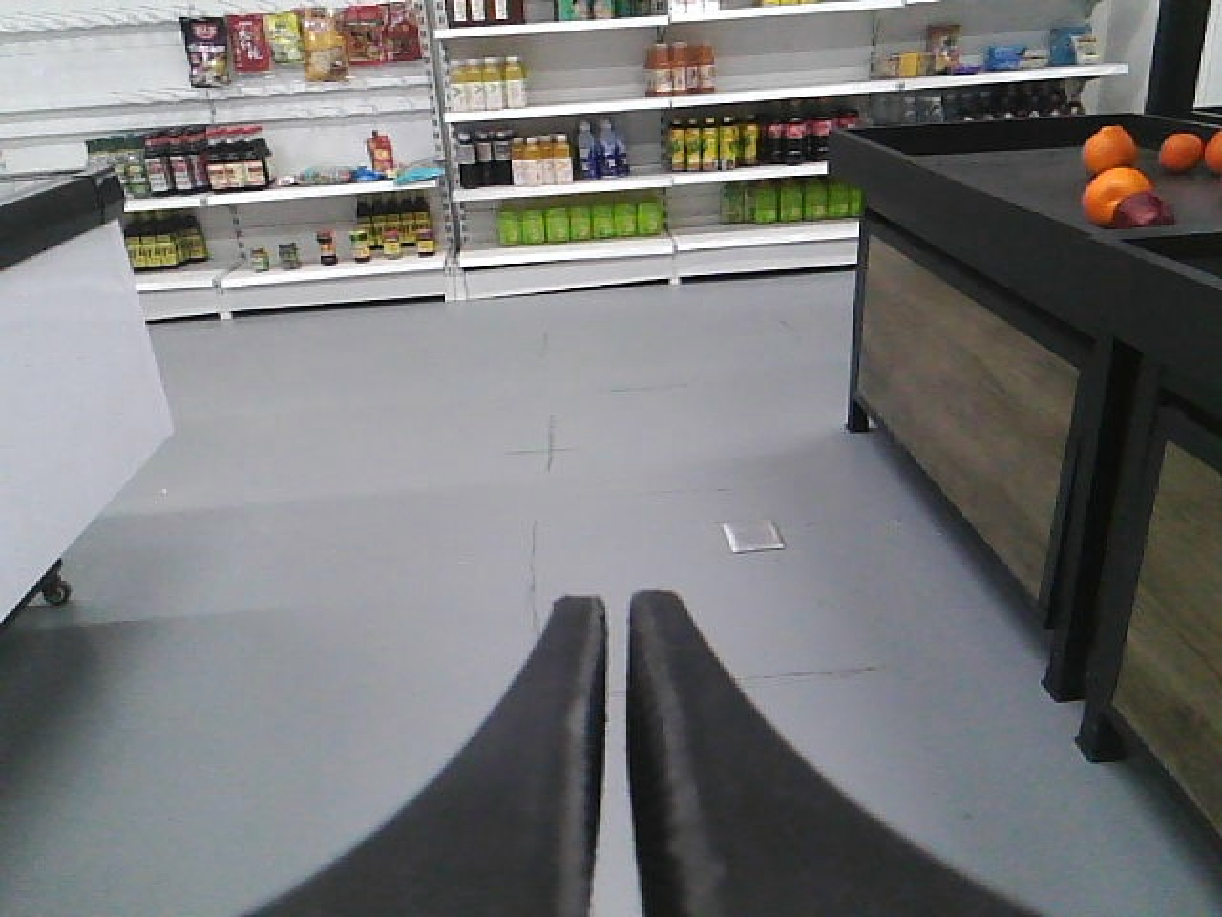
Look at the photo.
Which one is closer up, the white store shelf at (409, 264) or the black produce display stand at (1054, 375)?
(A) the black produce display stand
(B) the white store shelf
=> A
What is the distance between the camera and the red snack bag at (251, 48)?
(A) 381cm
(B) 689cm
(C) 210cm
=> A
